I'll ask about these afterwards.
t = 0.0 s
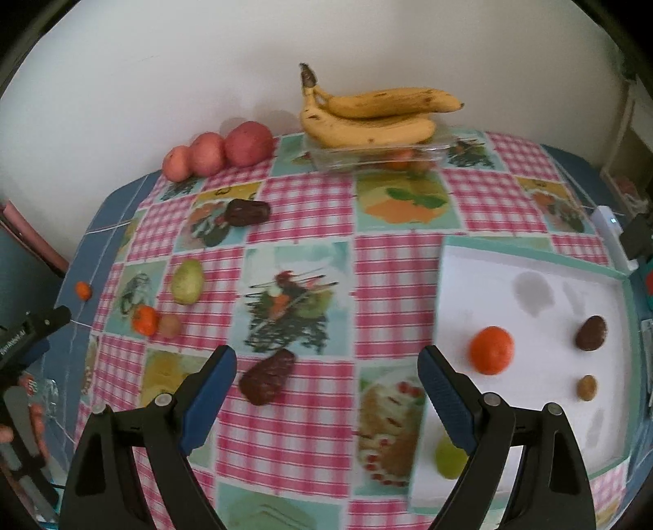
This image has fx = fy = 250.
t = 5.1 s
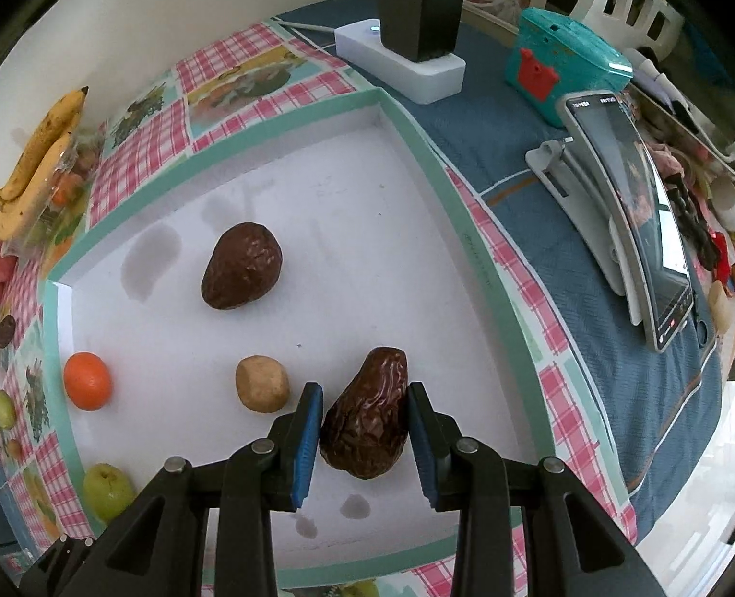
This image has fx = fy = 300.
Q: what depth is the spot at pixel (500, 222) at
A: 15.1cm.
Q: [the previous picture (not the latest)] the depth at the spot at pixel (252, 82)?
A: 31.5cm.
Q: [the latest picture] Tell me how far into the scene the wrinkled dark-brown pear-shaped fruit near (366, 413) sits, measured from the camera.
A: 10.1cm.
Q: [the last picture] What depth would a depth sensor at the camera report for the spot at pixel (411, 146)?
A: 14.1cm.
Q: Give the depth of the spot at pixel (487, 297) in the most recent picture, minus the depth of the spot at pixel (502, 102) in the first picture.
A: -14.5cm.
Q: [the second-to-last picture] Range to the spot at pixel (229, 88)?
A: 32.0cm.
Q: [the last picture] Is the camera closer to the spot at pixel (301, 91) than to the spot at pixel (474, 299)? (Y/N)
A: N.
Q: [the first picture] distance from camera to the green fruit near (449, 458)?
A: 13.8cm.
